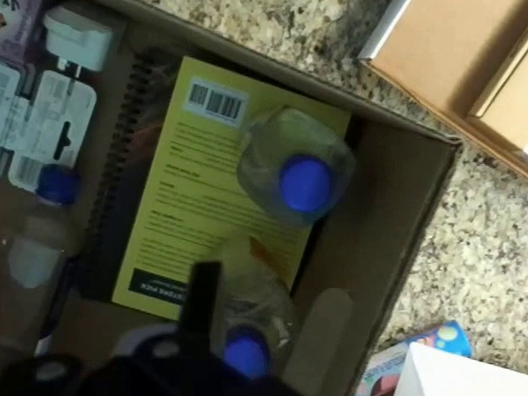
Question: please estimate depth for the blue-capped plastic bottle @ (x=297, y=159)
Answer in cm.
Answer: 34.2

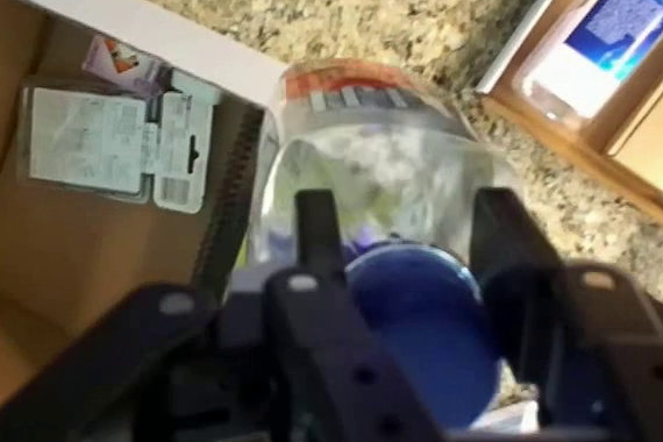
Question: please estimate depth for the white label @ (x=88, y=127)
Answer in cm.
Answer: 73.4

